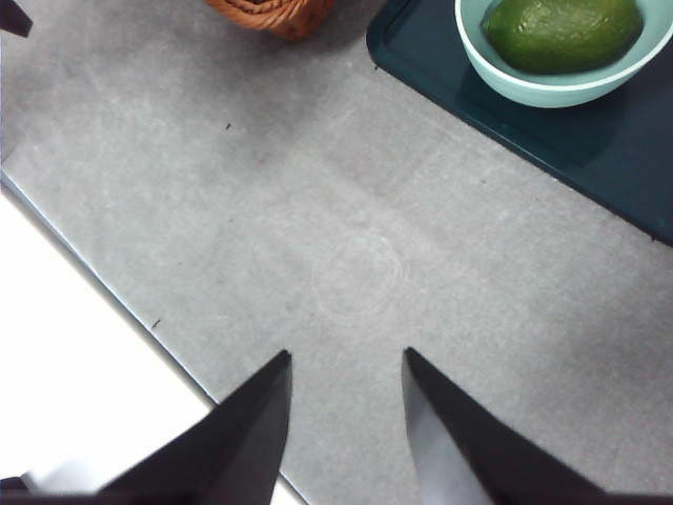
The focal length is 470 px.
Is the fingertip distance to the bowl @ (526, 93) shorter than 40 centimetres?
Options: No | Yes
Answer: Yes
